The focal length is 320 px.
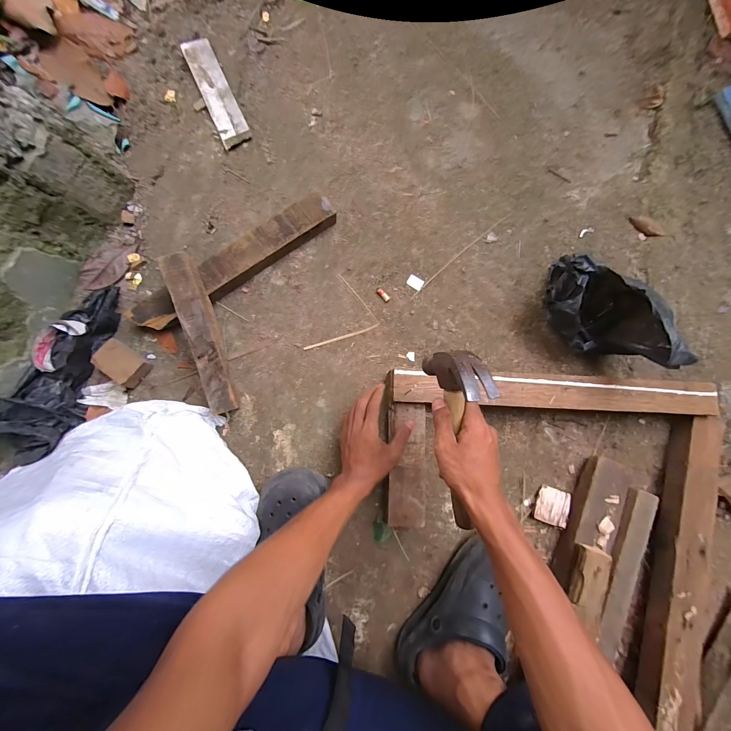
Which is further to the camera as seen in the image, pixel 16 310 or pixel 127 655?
pixel 16 310

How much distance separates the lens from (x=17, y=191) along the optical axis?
44.7cm

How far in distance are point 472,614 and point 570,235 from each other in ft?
2.24

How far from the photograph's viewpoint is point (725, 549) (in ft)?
1.93

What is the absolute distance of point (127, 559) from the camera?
380mm

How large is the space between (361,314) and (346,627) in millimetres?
479

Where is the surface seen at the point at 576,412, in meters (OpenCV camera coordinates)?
(0.393, 0.088, 0.588)

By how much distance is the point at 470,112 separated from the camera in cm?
64.4

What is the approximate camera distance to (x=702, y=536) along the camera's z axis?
1.723 ft

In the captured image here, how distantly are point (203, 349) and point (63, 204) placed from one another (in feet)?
1.05

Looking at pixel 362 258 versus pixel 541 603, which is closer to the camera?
pixel 541 603

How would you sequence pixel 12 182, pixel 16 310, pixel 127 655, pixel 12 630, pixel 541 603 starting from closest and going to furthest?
pixel 12 630 → pixel 127 655 → pixel 541 603 → pixel 12 182 → pixel 16 310

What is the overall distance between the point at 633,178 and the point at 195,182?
0.88m

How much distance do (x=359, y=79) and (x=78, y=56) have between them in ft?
1.76

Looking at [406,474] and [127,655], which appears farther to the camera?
[406,474]

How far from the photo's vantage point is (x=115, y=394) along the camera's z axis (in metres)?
0.55

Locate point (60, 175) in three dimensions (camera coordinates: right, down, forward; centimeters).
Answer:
(-46.5, -29.0, 48.1)

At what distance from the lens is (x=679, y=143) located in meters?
0.65

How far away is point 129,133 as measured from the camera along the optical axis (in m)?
0.60

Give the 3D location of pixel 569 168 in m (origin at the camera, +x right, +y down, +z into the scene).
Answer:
(0.425, -0.411, 0.658)

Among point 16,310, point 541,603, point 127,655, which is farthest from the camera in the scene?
point 16,310

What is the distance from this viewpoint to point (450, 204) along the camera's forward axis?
627 mm

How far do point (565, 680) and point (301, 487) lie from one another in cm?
34.4
